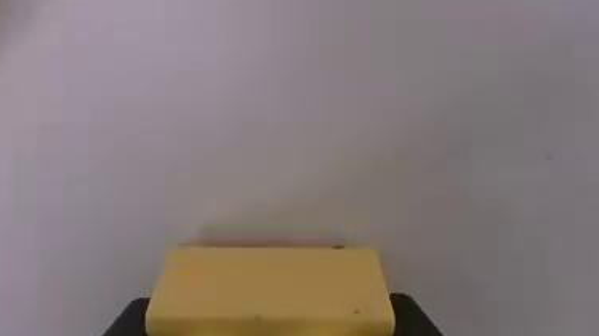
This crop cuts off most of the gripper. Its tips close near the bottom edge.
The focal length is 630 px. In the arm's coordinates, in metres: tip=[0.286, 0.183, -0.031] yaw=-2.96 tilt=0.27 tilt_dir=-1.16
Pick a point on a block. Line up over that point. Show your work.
Block: at (271, 279)
Going straight down, the gripper lands at: (274, 333)
Gap right in the picture: about 0.000 m
Gap up in the picture: about 0.013 m
Picture right, in the arm's axes = (cos(yaw), sin(yaw)) = (cos(-2.96), sin(-2.96)) = (-0.984, -0.181)
Picture up, in the arm's axes = (-sin(yaw), cos(yaw)) = (0.181, -0.984)
Move = gap right * picture right + gap up * picture up = 0.000 * (-0.984, -0.181) + 0.013 * (0.181, -0.984) = (0.002, -0.013) m
Target = tip + move = (0.286, 0.183) + (0.002, -0.013) = (0.288, 0.170) m
Length of the move = sqrt(0.002^2 + (-0.013)^2) = 0.013 m
Lined up before the move (within 0.02 m)? 0.013 < 0.02, so yes
